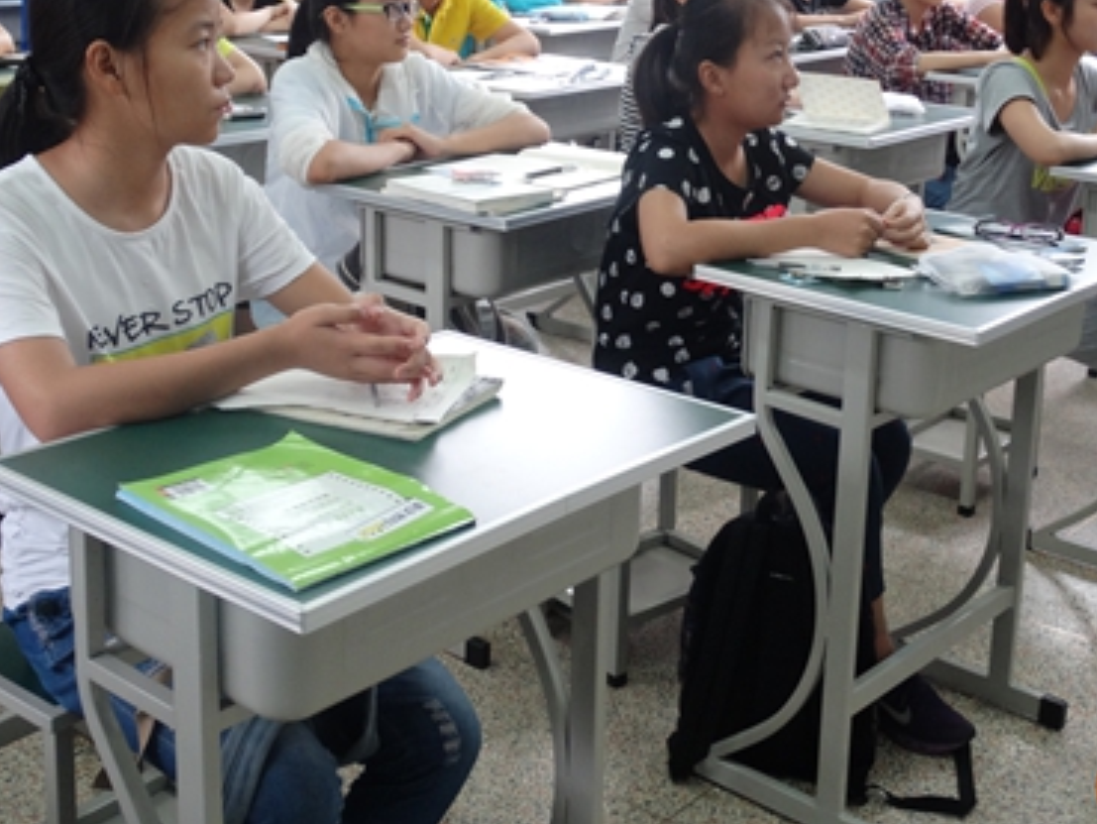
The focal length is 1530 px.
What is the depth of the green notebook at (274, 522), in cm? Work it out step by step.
Opposite edges: (117, 491), (473, 522)
True size ≈ 29.0 cm
Size in pixels = sqrt((473 - 117)^2 + (522 - 491)^2) = 357 px
Distance from the camera = focal length * true size / size in pixels = 1530 * 29.0 / 357 = 124.3 cm
